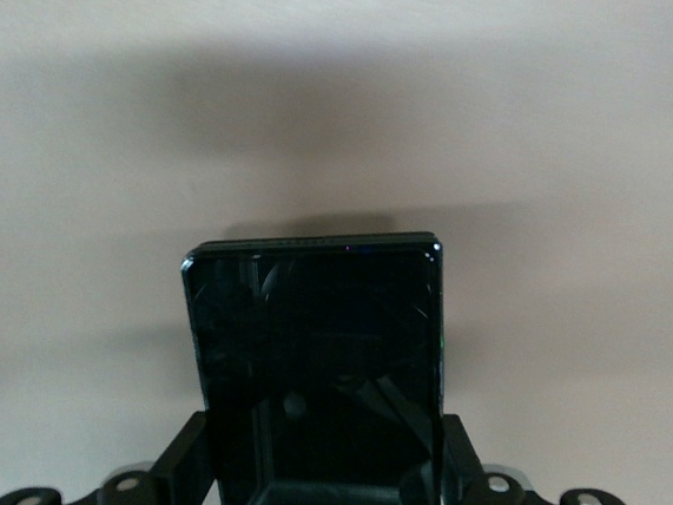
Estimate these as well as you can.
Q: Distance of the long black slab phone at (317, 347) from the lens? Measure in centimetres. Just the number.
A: 12.7
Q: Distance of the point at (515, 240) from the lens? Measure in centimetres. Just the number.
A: 15.9
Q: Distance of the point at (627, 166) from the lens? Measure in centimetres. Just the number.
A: 14.8
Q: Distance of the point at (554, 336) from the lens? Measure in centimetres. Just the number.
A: 17.8
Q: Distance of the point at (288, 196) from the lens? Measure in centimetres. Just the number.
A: 15.0
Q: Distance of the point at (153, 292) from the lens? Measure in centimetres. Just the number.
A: 16.5
